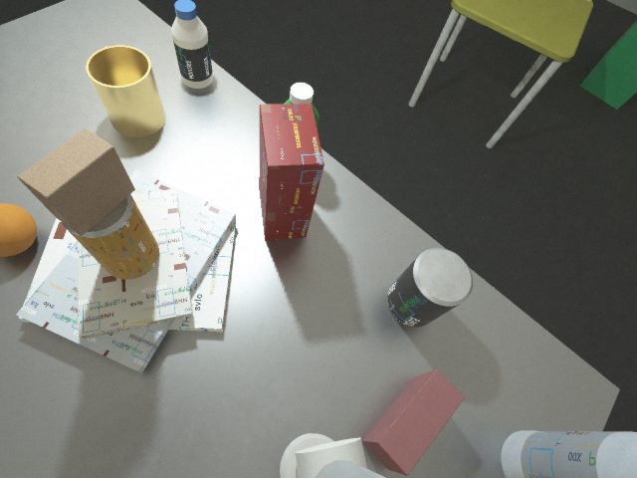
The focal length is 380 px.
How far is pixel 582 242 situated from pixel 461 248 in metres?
0.516

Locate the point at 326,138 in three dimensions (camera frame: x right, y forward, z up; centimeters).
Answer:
(3.4, 152.6, 40.2)

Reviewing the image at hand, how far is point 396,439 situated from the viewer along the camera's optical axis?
0.401 meters

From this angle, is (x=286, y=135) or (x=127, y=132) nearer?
(x=286, y=135)

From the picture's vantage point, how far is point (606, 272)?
1430mm

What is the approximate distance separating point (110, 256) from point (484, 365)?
1.596 ft

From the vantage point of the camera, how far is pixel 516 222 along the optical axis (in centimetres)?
147.4

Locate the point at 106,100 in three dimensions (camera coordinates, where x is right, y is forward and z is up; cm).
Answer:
(-30.2, 54.0, 19.8)

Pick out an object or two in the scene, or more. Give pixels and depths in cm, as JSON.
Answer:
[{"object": "box", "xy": [80, 181], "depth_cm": 31.2}, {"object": "bottle", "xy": [191, 46], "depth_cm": 59.5}, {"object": "block", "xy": [413, 421], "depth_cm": 41.2}]

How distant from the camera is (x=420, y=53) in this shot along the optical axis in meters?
1.850

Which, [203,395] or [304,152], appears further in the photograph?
[203,395]

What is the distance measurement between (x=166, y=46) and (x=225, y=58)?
41.03 inches

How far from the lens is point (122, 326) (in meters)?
0.438

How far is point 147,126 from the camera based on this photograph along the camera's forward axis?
0.594m

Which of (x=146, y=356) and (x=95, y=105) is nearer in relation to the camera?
(x=146, y=356)

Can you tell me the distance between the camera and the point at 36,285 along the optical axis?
0.470m

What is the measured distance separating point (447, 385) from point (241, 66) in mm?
1586

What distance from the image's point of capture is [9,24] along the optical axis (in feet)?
2.205
